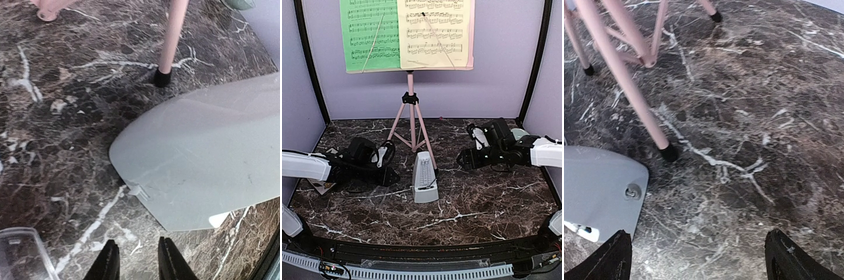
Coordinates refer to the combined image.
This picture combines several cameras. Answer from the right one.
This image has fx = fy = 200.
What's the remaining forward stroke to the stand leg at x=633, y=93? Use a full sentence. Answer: Moving straight along its axis, the tool tip reaches the level of the stand leg at x=633, y=93 after 113 millimeters.
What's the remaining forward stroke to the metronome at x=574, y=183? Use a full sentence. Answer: Moving straight along its axis, the tool tip reaches the level of the metronome at x=574, y=183 after 52 millimeters.
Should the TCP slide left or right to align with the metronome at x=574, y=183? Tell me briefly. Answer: The metronome at x=574, y=183 lies to the gripper's left.
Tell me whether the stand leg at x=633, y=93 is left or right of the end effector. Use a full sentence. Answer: To bring the tool in line with the stand leg at x=633, y=93, nudge it left.
